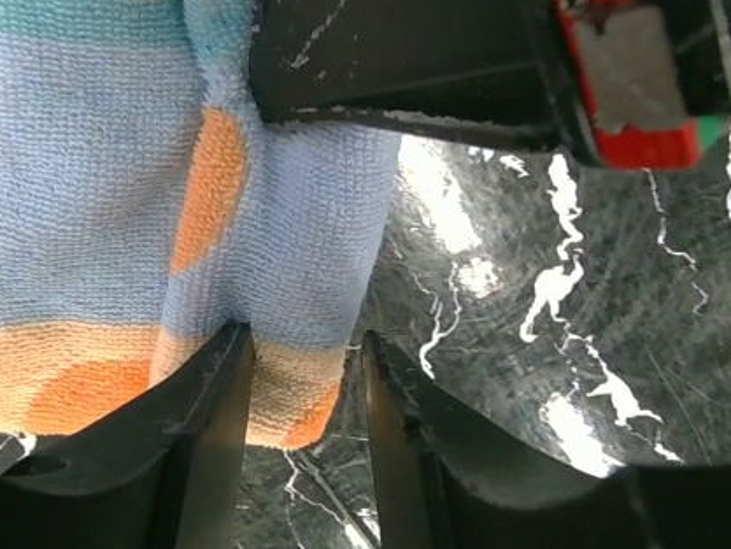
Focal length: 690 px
<question>Where along the depth axis is pixel column 337, row 481, counting from the camera? Report lengths in inches. Tell me briefly.</question>
<answer>Its depth is about 7.2in.</answer>
<question>Where along the depth axis is pixel column 521, row 216, counting from the camera? Report lengths in inches. Tell me briefly.</question>
<answer>Its depth is about 6.4in.</answer>
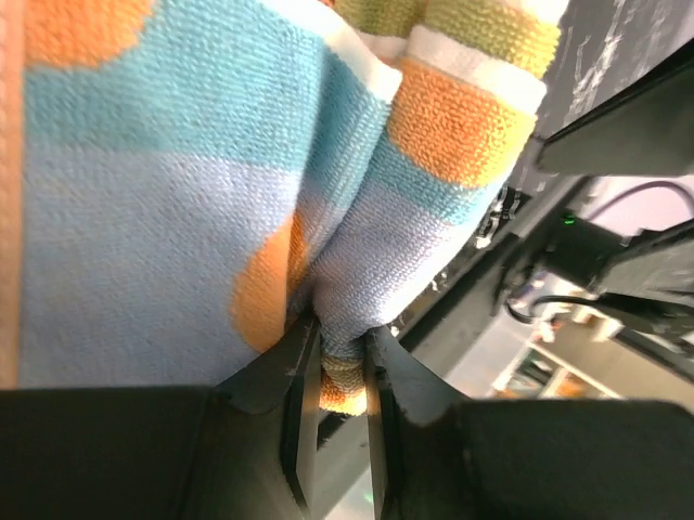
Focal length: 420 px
<question>Where along the depth axis is pixel column 506, row 24, counting from the camera? Report lengths in inches. Tell me briefly.</question>
<answer>Its depth is about 3.3in.</answer>
<question>Where along the depth axis is pixel column 556, row 272, counting from the camera? Report lengths in inches. Tell me briefly.</question>
<answer>Its depth is about 16.5in.</answer>
